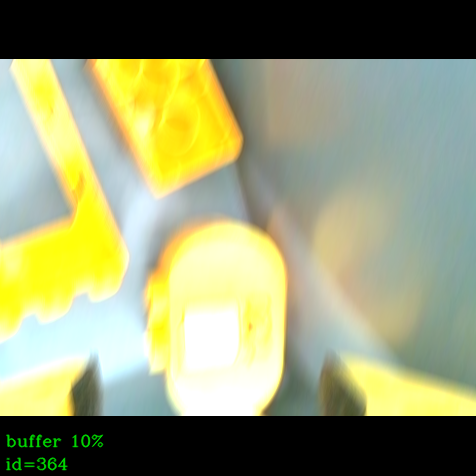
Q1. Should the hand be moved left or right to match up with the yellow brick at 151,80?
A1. left

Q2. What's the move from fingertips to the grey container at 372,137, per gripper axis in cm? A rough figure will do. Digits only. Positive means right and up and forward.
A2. [3, 5, 1]

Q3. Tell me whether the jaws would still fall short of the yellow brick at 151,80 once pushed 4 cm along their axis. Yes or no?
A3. Yes

